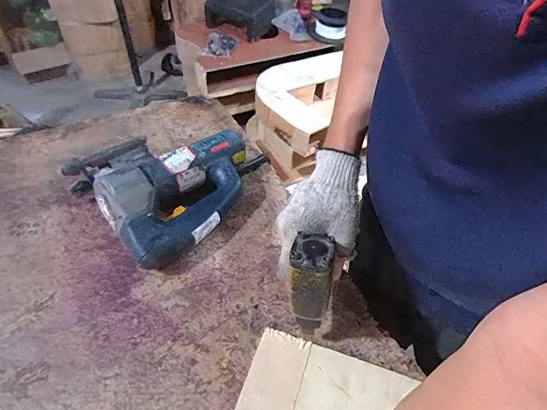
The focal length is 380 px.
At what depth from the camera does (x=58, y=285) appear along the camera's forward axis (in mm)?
506

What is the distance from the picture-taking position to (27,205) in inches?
23.13

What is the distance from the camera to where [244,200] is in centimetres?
61.8

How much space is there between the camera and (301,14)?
1744 mm

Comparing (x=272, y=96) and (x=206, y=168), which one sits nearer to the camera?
(x=206, y=168)

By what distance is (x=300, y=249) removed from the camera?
1.211 ft

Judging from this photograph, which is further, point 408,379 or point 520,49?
point 408,379

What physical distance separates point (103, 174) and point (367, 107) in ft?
1.247

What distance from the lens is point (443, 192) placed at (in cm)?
32.4

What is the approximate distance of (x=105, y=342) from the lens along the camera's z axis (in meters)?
0.460

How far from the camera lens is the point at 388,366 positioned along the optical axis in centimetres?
45.9

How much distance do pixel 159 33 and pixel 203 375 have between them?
2197 millimetres

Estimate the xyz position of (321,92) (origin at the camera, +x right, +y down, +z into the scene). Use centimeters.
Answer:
(20.7, -48.5, 163.0)

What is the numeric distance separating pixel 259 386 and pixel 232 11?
170.7 cm

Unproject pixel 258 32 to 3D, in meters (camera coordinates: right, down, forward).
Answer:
(-0.065, -0.782, 1.721)

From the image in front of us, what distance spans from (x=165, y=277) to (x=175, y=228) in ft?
0.222

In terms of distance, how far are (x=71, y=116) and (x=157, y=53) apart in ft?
2.078

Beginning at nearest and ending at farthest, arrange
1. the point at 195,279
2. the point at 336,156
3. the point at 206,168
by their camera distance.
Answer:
the point at 336,156 → the point at 195,279 → the point at 206,168

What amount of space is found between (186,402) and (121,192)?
0.277 meters

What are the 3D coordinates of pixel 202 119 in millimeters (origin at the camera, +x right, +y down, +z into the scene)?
(-139, -168, 750)

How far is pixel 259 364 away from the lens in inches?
17.57

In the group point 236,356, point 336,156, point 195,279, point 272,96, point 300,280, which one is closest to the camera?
point 300,280

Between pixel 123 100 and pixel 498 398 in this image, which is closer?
pixel 498 398
